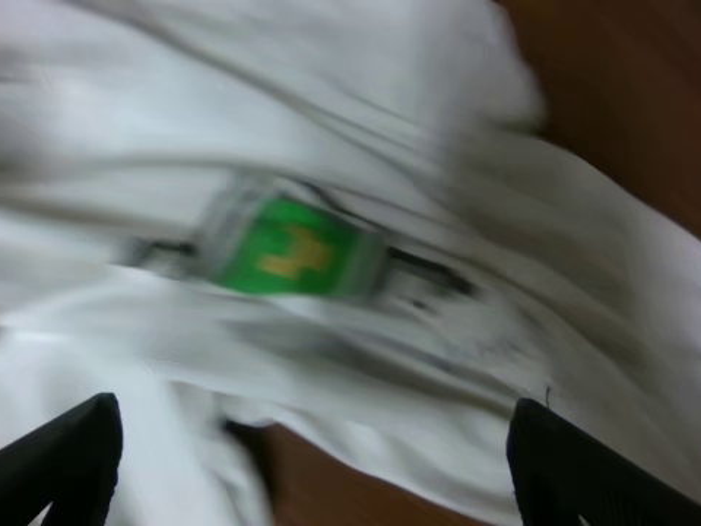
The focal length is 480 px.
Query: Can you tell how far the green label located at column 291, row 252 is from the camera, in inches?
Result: 8.8 inches
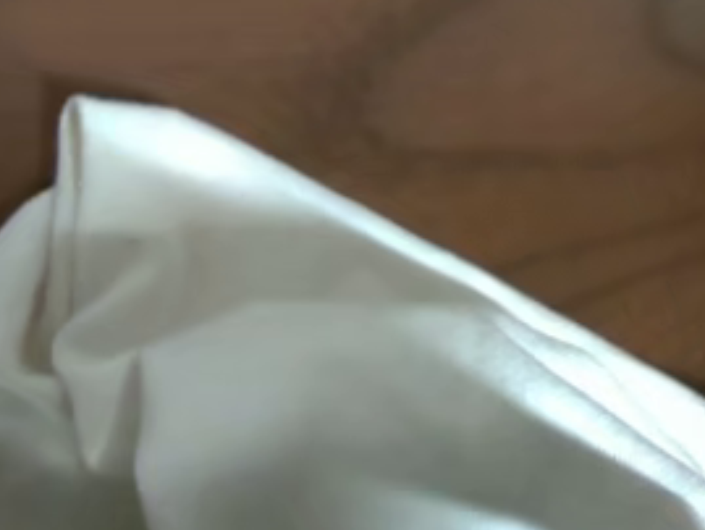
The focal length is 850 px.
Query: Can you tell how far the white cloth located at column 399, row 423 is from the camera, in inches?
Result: 3.8 inches
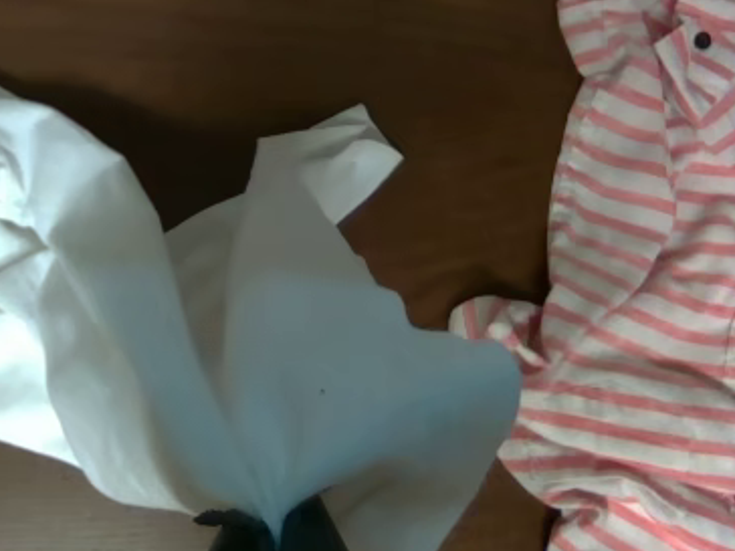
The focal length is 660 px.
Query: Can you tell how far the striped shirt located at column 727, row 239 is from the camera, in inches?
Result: 19.1 inches
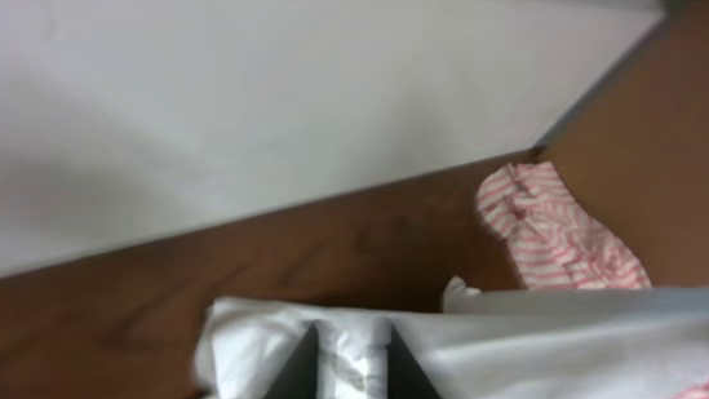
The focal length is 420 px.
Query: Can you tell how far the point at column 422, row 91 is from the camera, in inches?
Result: 21.5 inches
